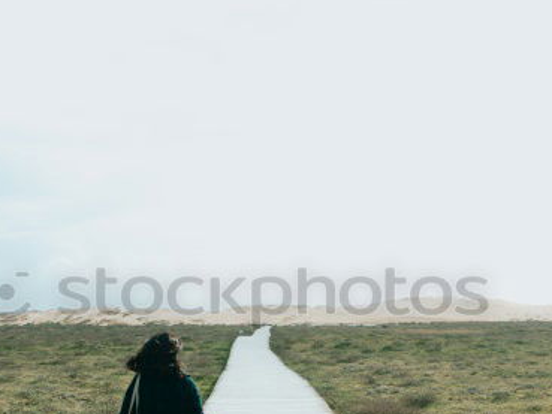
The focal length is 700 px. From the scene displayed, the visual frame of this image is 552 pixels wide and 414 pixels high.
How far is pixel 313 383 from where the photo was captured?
2518cm

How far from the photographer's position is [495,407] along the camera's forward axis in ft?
65.1

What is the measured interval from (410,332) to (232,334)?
1612 cm

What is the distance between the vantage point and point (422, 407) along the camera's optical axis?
1955cm

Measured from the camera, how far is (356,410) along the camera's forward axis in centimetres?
1781

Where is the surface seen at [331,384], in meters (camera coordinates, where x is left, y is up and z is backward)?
(-2.01, -6.66, -25.12)

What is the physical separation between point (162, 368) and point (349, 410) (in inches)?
496

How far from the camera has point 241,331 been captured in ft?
226

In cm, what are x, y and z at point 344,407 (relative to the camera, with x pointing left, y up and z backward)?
(-189, -566, -1894)

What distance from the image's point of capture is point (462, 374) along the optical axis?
28382 mm

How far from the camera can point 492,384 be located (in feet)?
82.3

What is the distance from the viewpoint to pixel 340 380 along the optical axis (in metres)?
26.8

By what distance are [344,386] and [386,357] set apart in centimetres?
1287

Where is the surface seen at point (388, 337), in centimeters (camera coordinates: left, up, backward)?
(-892, -1076, -5566)

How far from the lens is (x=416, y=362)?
33.9 metres
